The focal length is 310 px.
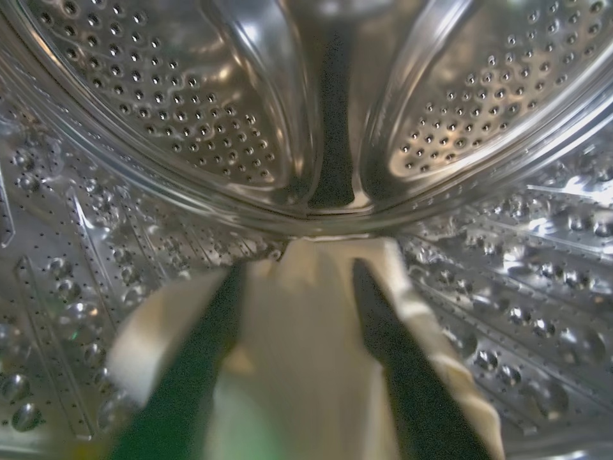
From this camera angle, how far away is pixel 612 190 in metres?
0.209

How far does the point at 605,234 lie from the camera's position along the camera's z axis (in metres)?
0.205

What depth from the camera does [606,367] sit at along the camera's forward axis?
0.598 feet

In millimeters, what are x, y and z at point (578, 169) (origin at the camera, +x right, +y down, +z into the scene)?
(202, -45, 225)

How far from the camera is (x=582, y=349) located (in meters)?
0.193

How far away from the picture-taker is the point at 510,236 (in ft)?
0.793

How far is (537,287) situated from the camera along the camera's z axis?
21.9 centimetres

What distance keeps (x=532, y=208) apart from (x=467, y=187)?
1.98 inches

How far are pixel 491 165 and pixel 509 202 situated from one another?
0.034 meters

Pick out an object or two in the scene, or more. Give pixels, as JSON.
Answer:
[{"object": "pale garment", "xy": [297, 370]}, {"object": "washing machine", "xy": [149, 96]}]

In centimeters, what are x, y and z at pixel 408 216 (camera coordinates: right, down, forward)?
(9.4, -1.1, 28.6)

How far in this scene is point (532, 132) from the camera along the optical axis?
0.242 m

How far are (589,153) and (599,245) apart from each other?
0.228ft

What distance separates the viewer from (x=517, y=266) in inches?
9.12
